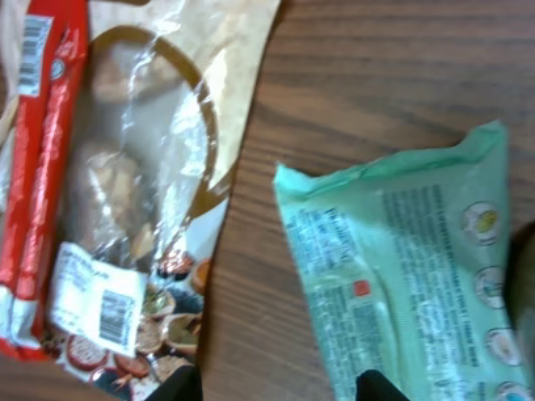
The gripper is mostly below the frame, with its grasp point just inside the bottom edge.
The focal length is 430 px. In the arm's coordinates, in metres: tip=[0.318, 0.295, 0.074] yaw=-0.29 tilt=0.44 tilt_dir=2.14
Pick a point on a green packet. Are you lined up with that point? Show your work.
Green packet: at (396, 223)
Spot straight below the gripper: (341, 310)
Error right in the picture ≈ 0.018 m
Error up in the picture ≈ 0.033 m
Picture right, in the arm's axes = (cos(yaw), sin(yaw)) = (cos(-0.29), sin(-0.29)) = (0.958, -0.286)
Picture up, in the arm's axes = (-sin(yaw), cos(yaw)) = (0.286, 0.958)
Move = error right × picture right + error up × picture up = 0.018 × (0.958, -0.286) + 0.033 × (0.286, 0.958) = (0.027, 0.026) m
Target = tip + move = (0.318, 0.295) + (0.027, 0.026) = (0.345, 0.321) m
Length of the move = √(0.027² + 0.026²) = 0.037 m
Lined up (within 0.02 m)? 0.037 ≥ 0.02, so no
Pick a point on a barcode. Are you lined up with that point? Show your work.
Barcode: at (117, 303)
Spot straight below the gripper: (341, 310)
Error right in the picture ≈ -0.095 m
Error up in the picture ≈ -0.006 m
Picture right, in the arm's axes = (cos(yaw), sin(yaw)) = (cos(-0.29), sin(-0.29)) = (0.958, -0.286)
Picture up, in the arm's axes = (-sin(yaw), cos(yaw)) = (0.286, 0.958)
Move = error right × picture right + error up × picture up = -0.095 × (0.958, -0.286) + (-0.006) × (0.286, 0.958) = (-0.093, 0.021) m
Target = tip + move = (0.318, 0.295) + (-0.093, 0.021) = (0.225, 0.316) m
Length of the move = √((-0.093)² + 0.021²) = 0.095 m
Lined up (within 0.02 m)? 0.095 ≥ 0.02, so no
